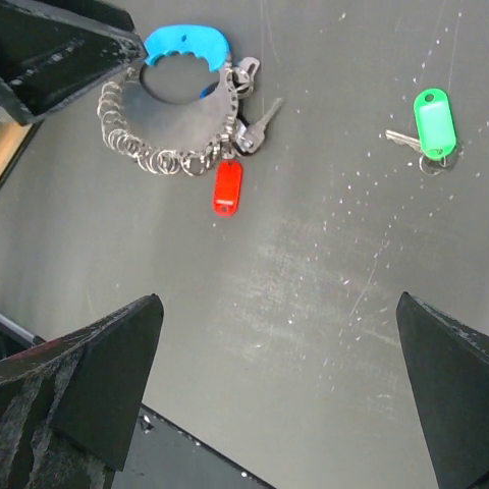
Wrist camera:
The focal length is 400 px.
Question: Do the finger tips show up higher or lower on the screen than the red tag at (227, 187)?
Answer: The finger tips are lower in the image.

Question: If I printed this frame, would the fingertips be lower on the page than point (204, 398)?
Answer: No.

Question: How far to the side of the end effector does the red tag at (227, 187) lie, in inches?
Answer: Probably 2 inches to the left.

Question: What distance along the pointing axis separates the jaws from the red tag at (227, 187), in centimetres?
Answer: Around 18 centimetres to go.

